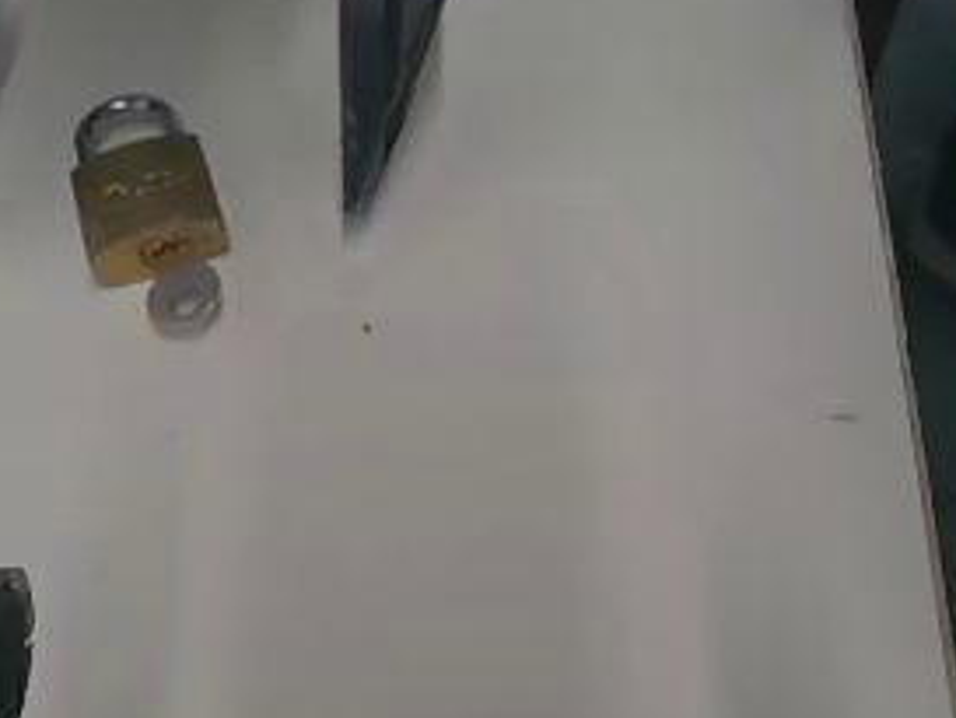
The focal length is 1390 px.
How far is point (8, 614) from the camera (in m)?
0.10
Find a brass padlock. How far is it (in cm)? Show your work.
Location: (152, 218)
Edges: (80, 204), (203, 166)
Span in pixels = √((203 - 80)² + (204 - 166)²) = 129 px
Real span ≈ 2.2 cm
Distance = focal length · real span / span in pixels = 1390 · 2.2 / 129 = 23.7 cm
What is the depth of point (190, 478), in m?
0.21
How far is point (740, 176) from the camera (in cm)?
23.1
